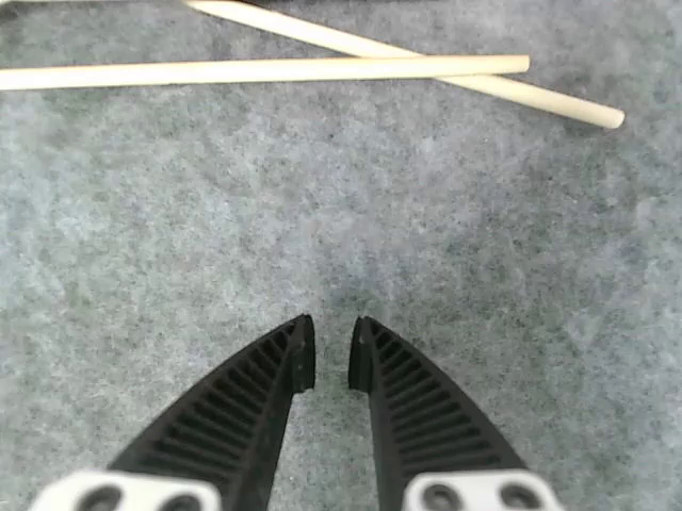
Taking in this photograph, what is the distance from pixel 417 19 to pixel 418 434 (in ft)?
0.376

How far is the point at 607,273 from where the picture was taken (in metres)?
0.134

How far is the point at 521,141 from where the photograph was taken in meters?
0.138

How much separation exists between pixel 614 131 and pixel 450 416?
0.098 m

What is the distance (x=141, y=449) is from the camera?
7.9 cm

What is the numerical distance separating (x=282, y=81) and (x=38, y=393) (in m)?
0.114

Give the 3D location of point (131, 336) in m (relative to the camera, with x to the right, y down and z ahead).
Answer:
(-0.058, 0.024, 0.138)

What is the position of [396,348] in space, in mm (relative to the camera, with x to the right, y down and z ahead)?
(14, 23, 114)

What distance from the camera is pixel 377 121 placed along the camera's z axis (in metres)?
0.140

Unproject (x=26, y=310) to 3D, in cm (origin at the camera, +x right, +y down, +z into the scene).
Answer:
(-9.0, 1.7, 14.1)

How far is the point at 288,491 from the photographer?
13.3cm

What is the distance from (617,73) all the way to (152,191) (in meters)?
0.137

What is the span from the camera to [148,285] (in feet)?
0.456

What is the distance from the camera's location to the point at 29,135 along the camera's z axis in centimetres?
14.6

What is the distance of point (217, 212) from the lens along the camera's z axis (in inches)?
5.48

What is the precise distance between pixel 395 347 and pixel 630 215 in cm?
7.8

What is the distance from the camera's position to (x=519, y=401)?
13.2 cm

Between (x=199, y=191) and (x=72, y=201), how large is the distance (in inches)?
1.50
